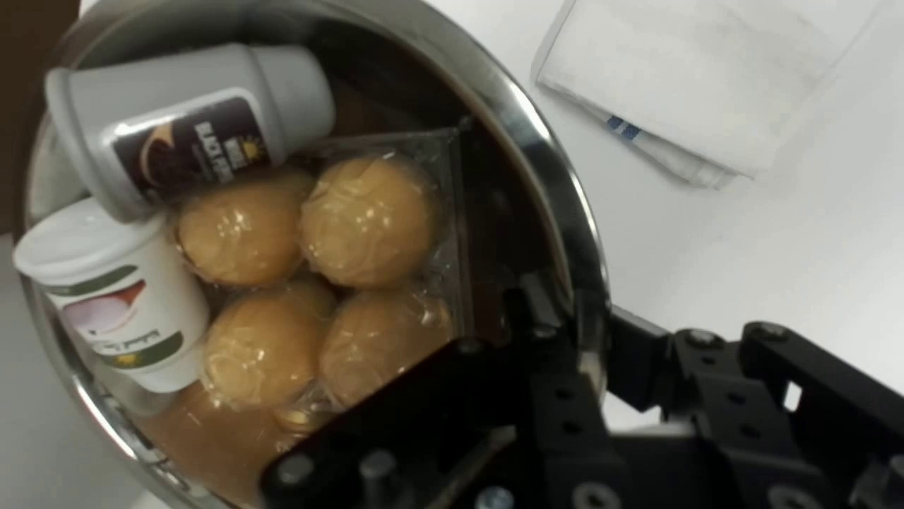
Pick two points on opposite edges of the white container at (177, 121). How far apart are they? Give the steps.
True size ≈ 4.1 cm
Opposite edges: (183, 53), (202, 187)
Size in the image = √((202 - 183)² + (187 - 53)²) = 135 px
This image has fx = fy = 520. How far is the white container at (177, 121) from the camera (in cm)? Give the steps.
Distance = focal length · true size / size in the image = 520 · 4.1 / 135 = 15.8 cm
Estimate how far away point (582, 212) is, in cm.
14.9
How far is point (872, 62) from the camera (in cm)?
35.2
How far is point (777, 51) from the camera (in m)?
0.34
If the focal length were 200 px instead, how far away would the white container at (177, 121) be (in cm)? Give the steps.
Distance = focal length · true size / size in the image = 200 · 4.1 / 135 = 6.1 cm
